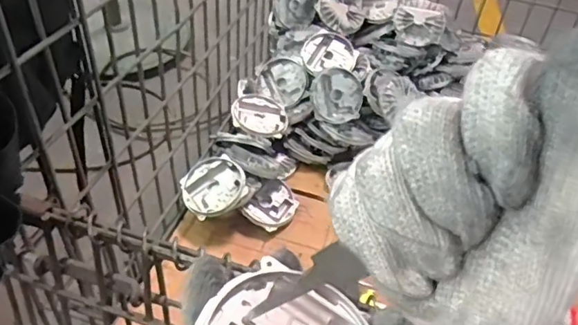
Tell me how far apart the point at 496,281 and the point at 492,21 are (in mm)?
2176

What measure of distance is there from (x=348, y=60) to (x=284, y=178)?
290mm

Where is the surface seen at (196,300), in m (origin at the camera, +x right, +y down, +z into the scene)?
(-0.048, 0.071, 0.277)

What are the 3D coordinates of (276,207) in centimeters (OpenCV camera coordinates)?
(-2.2, 8.0, 96.4)

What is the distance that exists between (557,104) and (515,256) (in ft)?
0.188

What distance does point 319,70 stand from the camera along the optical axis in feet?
3.610

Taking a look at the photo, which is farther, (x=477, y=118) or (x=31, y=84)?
(x=31, y=84)

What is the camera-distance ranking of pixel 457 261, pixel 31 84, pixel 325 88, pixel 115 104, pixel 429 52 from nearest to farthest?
pixel 457 261, pixel 31 84, pixel 325 88, pixel 429 52, pixel 115 104

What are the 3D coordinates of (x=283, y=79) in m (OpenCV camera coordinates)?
(-0.013, -0.178, 1.146)

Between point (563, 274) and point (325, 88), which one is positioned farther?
point (325, 88)

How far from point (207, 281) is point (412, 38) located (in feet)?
3.330

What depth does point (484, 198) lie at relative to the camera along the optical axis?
18.9 centimetres

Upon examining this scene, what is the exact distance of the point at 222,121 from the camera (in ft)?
3.567

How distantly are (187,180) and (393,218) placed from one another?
2.502ft

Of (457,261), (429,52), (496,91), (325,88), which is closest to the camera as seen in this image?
(496,91)

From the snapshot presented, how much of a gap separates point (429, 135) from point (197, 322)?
6.05 inches

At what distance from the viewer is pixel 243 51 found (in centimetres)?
112.8

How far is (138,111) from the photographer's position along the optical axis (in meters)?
1.862

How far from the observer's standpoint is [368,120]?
1.088 m

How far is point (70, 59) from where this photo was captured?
0.571 m

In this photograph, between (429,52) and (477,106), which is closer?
(477,106)

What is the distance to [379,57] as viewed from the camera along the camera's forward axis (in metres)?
1.136

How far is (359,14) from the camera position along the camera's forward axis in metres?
1.239
